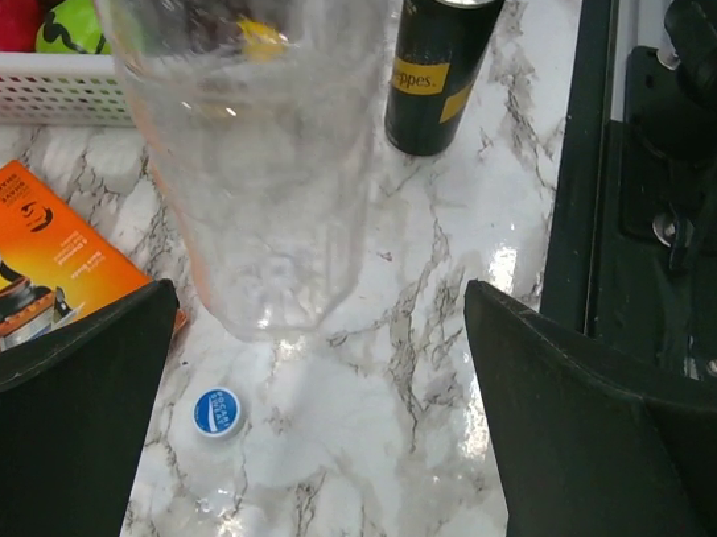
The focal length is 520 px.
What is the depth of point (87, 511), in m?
0.10
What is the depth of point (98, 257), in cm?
33.0
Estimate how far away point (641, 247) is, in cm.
37.3
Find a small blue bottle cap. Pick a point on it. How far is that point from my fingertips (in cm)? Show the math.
Where the fingertips would meet: at (318, 294), depth ≈ 14.9 cm
Small blue bottle cap: at (218, 413), depth ≈ 29.6 cm
Ahead = object depth - fingertip depth = 29.6 - 14.9 = 14.7 cm
Right of the fingertips ≈ -6.4 cm
Down from the fingertips ≈ 8.7 cm
Straight-line distance = √(ahead² + right² + down²) = √(14.7² + (-6.4)² + 8.7²) = 18.2 cm
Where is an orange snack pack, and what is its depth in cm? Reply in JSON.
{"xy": [9, 265], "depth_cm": 32.9}
